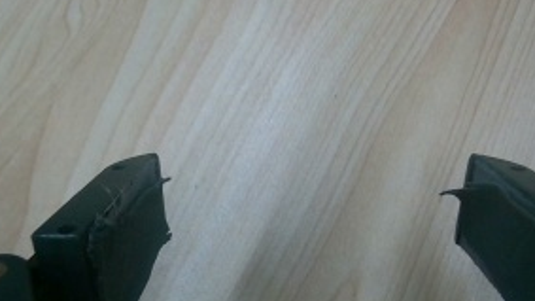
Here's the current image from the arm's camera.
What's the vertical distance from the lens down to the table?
Approximately 4.8 inches.
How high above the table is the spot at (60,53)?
Approximately 0.0 inches.
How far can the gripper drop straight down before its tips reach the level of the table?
Approximately 0.7 inches.
